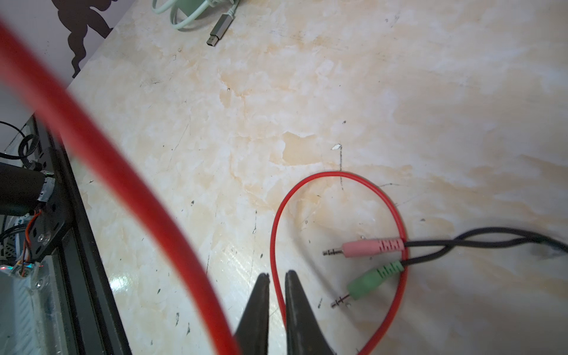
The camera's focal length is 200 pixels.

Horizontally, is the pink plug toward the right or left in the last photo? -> Right.
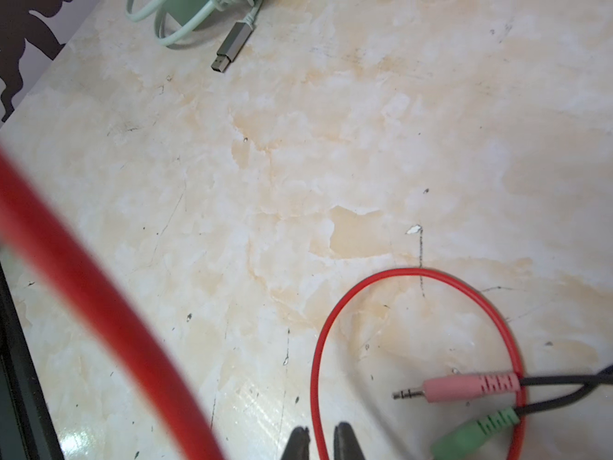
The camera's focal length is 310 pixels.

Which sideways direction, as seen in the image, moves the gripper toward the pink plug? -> Right.
